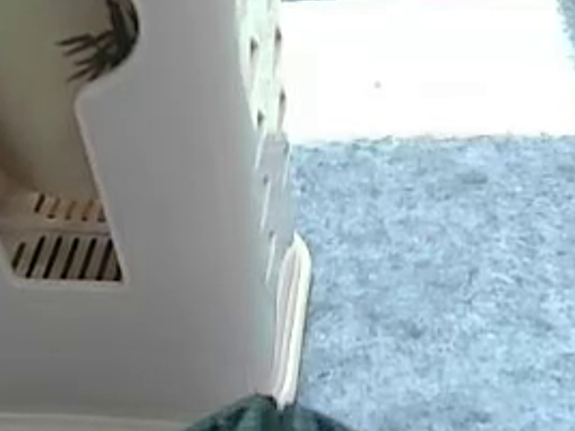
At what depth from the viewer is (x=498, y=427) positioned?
0.22 metres

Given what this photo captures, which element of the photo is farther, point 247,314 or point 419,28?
point 419,28

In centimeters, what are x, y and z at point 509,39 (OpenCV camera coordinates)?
(7.7, -6.1, 33.2)

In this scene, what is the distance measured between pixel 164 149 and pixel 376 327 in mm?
104

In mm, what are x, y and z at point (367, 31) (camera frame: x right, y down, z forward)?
(28, -65, 339)

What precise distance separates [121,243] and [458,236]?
0.12 metres

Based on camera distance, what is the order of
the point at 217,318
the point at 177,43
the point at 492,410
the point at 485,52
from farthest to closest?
the point at 485,52
the point at 492,410
the point at 217,318
the point at 177,43

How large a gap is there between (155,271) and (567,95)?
178mm

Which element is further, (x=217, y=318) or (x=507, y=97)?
(x=507, y=97)

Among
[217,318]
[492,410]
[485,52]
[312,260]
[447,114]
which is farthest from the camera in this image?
[485,52]

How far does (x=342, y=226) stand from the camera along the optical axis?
27.1cm

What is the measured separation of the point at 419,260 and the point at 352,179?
0.04m

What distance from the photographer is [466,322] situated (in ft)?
0.80

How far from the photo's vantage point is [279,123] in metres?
0.20

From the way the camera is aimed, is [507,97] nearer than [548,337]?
No

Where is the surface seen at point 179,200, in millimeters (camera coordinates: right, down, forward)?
(-19, -3, 168)

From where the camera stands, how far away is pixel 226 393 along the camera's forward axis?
213mm

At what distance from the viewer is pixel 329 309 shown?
25.0 cm

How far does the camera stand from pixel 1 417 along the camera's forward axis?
8.91 inches

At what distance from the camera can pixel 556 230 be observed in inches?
10.47

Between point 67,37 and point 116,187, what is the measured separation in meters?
0.03

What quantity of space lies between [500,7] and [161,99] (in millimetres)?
225

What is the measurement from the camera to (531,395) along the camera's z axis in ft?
0.75
